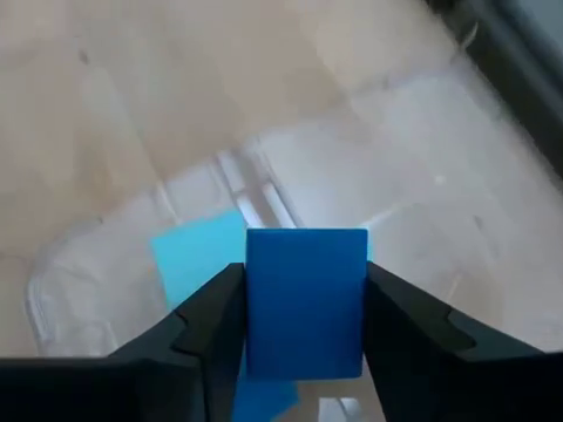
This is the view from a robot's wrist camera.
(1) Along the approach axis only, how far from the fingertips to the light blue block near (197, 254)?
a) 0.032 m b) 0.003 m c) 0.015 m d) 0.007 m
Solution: a
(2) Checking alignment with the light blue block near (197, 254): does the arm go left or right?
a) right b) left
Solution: b
